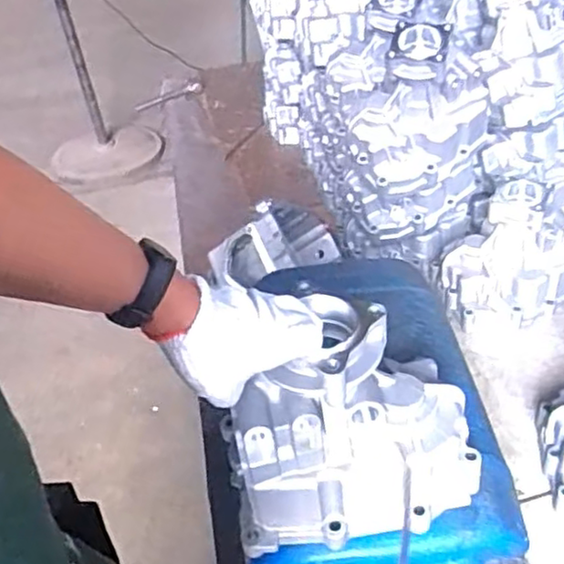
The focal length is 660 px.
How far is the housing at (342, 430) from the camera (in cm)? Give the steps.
Edge pixels: (345, 302), (345, 546)
Real size ~ 21.7 cm
Size in the image = 546 - 302 = 244 px
Distance = focal length * real size / size in the image = 660 * 21.7 / 244 = 58.7 cm
